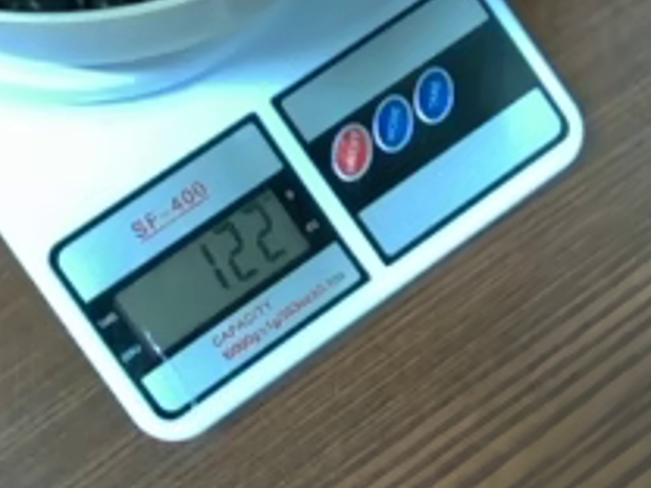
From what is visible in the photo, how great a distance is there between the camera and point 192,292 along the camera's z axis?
0.270 m

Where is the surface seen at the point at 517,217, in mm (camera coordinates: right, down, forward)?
(57, -8, 301)

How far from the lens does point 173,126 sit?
0.901 feet

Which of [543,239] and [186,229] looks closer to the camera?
[186,229]

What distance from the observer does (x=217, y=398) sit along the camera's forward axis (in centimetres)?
26.7

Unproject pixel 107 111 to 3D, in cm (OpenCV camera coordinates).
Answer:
(-5.8, -3.5, 27.3)

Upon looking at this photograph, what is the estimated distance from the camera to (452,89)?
0.286 metres

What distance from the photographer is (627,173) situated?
0.307 meters

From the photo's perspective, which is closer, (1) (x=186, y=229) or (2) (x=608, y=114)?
(1) (x=186, y=229)

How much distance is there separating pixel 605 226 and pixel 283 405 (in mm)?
109

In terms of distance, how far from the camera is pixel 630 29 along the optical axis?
316 mm

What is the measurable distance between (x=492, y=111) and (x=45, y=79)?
0.121 meters

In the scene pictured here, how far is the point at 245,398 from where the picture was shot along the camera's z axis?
10.58 inches

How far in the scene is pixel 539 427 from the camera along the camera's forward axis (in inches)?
11.37

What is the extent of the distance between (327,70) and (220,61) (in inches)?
1.16

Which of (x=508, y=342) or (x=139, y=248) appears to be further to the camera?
(x=508, y=342)

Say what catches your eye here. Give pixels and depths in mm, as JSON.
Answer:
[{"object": "bowl", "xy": [120, 20], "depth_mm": 198}, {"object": "scale", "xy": [414, 120], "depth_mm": 284}]

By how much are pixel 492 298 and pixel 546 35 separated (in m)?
0.084
